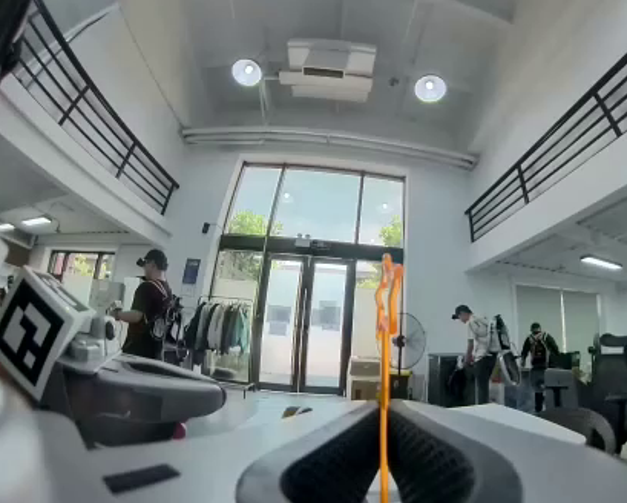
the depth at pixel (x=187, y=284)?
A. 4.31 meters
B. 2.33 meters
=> A
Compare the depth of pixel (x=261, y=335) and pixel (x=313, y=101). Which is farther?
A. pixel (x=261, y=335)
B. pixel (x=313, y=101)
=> B
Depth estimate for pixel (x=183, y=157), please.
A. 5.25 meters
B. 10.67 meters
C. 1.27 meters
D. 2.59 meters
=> A
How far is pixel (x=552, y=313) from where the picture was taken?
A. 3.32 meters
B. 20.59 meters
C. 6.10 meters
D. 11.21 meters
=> A
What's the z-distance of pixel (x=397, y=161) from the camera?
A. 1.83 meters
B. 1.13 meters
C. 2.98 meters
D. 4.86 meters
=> D
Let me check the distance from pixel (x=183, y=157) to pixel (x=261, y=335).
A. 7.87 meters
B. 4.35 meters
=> B
